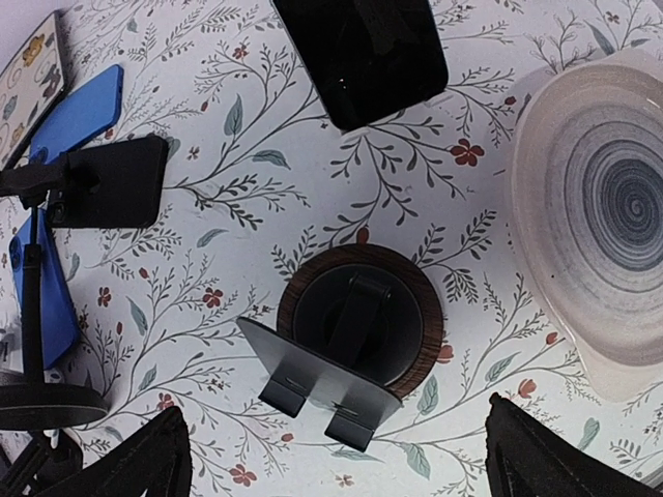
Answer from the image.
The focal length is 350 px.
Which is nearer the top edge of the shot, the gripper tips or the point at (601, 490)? The gripper tips.
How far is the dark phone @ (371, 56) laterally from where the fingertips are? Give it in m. Right by 0.018 m.
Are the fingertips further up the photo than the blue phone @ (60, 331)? No.
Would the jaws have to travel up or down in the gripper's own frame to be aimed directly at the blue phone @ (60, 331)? Down.
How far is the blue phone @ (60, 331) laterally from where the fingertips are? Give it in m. Left by 0.229 m.
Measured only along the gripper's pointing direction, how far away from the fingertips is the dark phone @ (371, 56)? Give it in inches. 4.6 in.
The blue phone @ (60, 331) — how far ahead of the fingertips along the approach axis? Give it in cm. 11.6 cm.
